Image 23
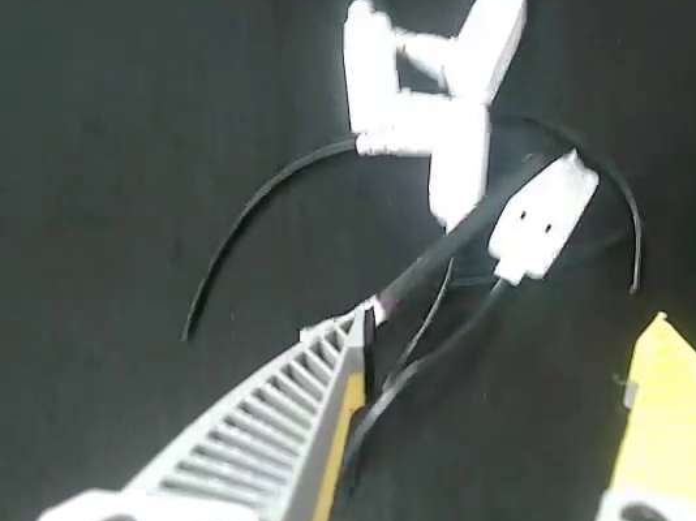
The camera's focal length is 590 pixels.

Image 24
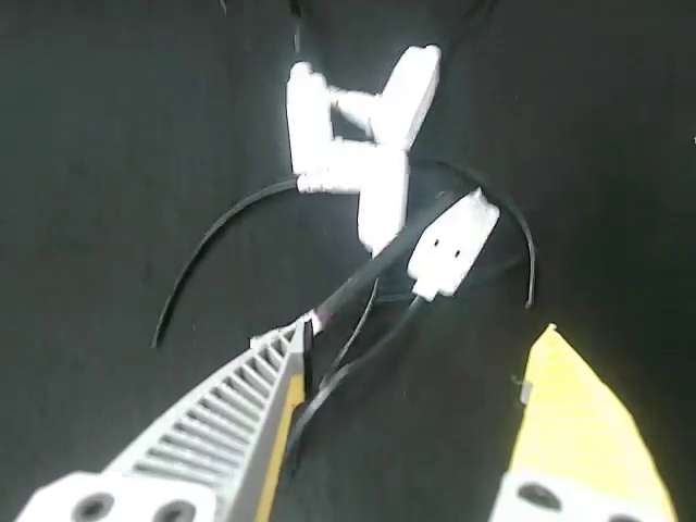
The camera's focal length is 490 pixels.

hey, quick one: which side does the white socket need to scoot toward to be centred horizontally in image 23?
Left.

